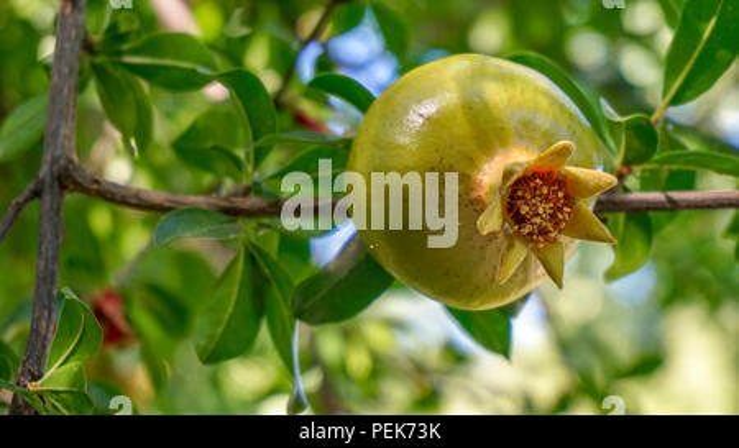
Across, is the unripe green pomegranate bigger than 6.6 in? -> no
Looking at this photo, what's the depth of the green leaf @ column 276, row 302? [inches] -> 19.7 in
